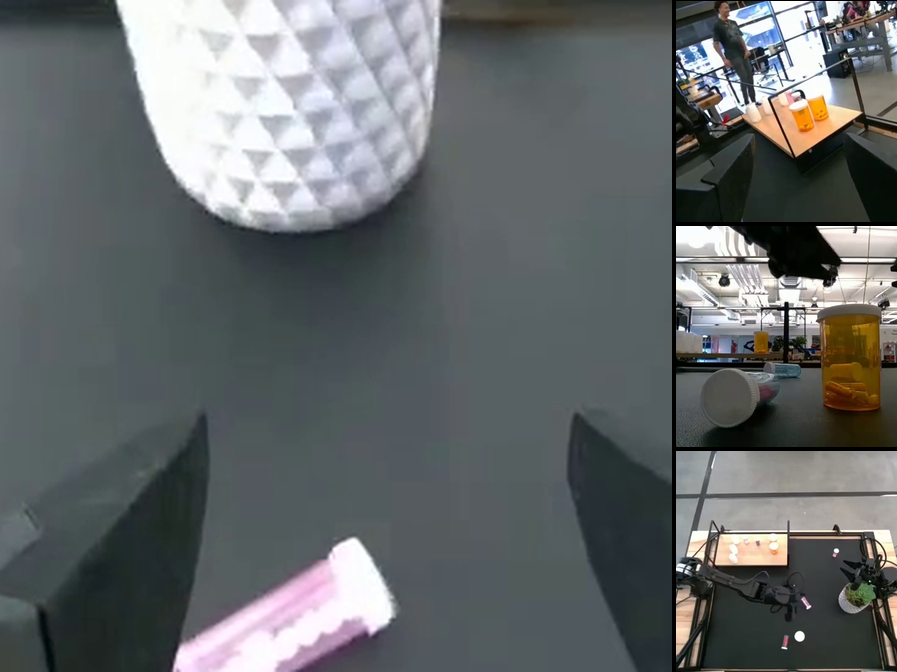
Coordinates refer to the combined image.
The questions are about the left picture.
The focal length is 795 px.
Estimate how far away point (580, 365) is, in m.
0.30
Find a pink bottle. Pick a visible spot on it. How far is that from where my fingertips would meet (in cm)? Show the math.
Where the fingertips would meet: pixel (393, 441), depth ≈ 11.0 cm
Pink bottle: pixel (277, 636), depth ≈ 23.6 cm
Forward = object depth − fingertip depth = 23.6 − 11.0 = 12.6 cm
Right of the fingertips ≈ -2.3 cm
Down from the fingertips ≈ 8.1 cm
Straight-line distance = √(forward² + right² + down²) = √(12.6² + (-2.3)² + 8.1²) = 15.2 cm
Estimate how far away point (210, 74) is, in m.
0.28
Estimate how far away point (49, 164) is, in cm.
37.7
